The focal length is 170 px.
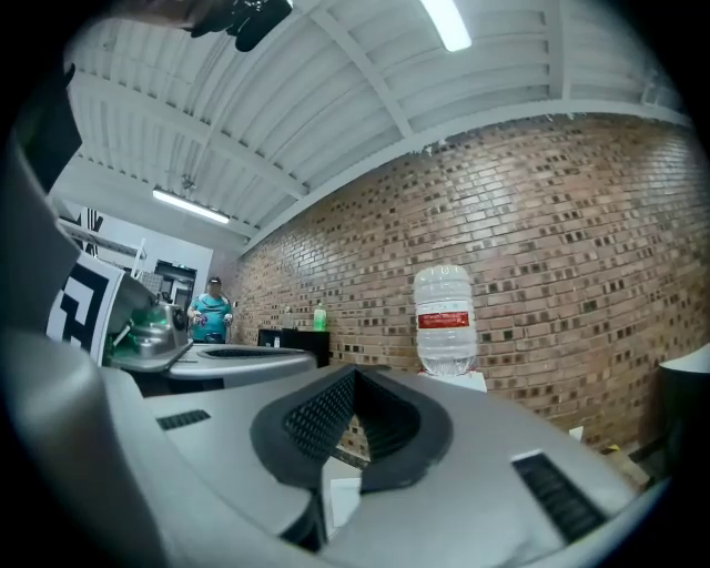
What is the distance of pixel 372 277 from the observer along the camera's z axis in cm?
114.4

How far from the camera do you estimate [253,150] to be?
148.0 cm

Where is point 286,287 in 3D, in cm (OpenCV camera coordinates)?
(-74.8, 9.5, 176.3)

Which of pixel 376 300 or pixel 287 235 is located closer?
pixel 376 300

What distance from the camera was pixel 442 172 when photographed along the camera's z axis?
0.987 meters

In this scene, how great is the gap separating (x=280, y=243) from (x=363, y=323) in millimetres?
1660

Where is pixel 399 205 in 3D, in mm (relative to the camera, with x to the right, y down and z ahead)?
(326, -533, 1138)

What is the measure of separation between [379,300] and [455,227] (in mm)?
641

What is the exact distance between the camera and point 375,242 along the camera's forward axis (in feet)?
3.918

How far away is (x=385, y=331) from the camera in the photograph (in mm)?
1001

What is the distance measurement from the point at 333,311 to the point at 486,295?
3.348 ft

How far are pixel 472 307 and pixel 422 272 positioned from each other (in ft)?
0.806

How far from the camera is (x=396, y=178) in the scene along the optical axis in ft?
3.984

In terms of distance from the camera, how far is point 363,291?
116.6 cm

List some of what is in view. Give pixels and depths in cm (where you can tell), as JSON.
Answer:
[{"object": "person", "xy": [208, 313]}, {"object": "bottle", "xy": [444, 320], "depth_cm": 55.1}]

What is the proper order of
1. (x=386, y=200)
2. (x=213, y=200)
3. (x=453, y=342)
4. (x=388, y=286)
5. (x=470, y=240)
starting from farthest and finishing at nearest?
(x=213, y=200)
(x=386, y=200)
(x=388, y=286)
(x=470, y=240)
(x=453, y=342)

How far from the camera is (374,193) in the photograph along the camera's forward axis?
131.1cm

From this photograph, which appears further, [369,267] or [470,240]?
[369,267]
